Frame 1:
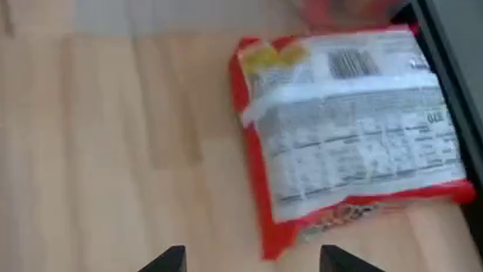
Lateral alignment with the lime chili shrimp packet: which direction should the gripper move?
Right.
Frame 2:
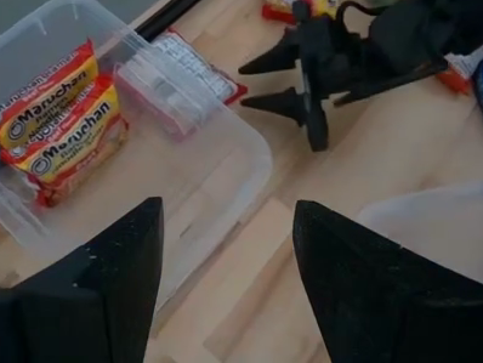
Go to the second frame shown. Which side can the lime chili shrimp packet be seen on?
Left.
